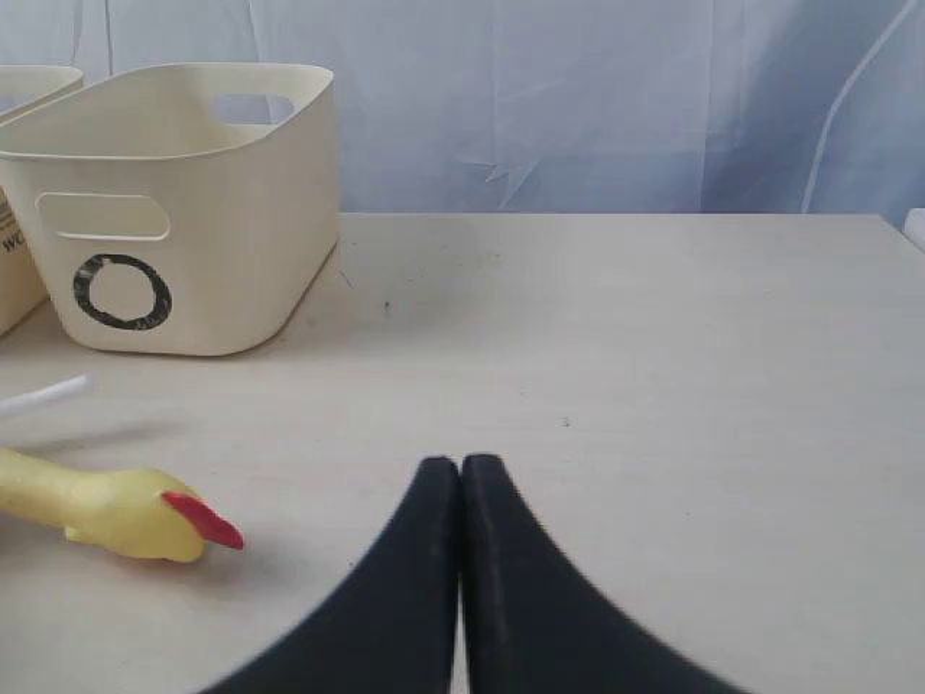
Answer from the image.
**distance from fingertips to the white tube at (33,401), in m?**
Close to 0.373 meters.

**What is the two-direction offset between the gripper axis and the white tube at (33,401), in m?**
It's 0.237 meters left and 0.114 meters down.

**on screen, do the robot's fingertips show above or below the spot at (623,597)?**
The robot's fingertips appear above the spot at (623,597) in the image.

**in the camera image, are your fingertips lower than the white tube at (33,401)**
Yes.

